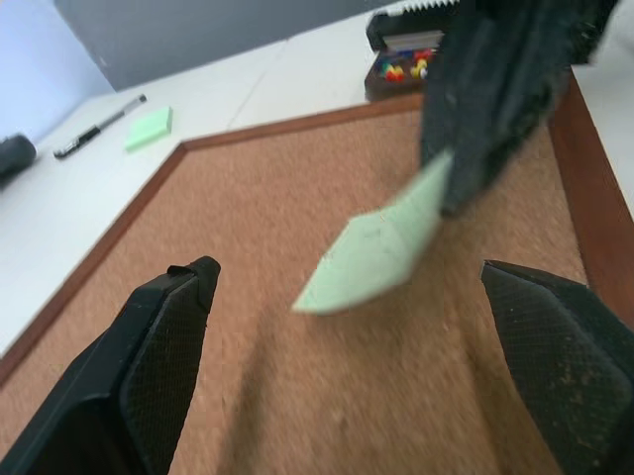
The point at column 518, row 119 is 70 mm above the table.
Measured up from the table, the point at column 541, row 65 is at 77 mm.
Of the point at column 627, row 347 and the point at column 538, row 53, the point at column 627, row 347 is lower.
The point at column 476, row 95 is 74 mm above the table.
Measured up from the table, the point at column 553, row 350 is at 49 mm.
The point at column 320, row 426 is 0 mm above the table.
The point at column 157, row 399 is 71 mm above the table.
